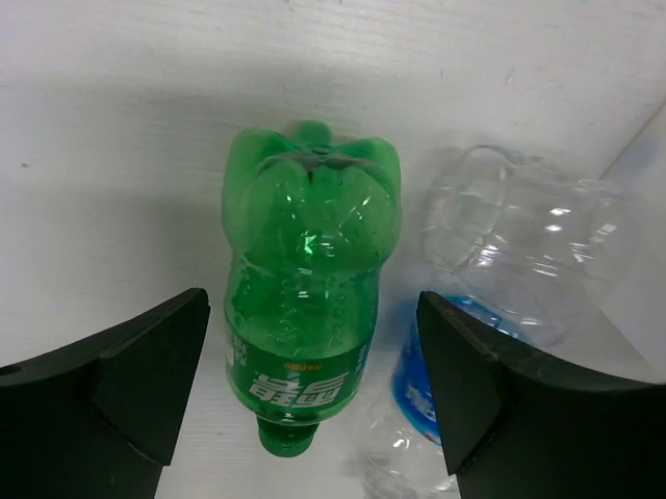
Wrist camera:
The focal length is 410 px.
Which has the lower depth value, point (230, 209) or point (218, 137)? Point (230, 209).
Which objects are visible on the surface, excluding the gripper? A green bottle, a clear bottle with a blue label, and a clear plastic container
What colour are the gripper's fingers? Black
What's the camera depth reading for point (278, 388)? 14.9 centimetres.
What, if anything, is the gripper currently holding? Nothing
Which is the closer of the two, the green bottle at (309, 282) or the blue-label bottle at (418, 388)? The green bottle.
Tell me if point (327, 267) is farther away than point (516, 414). Yes.
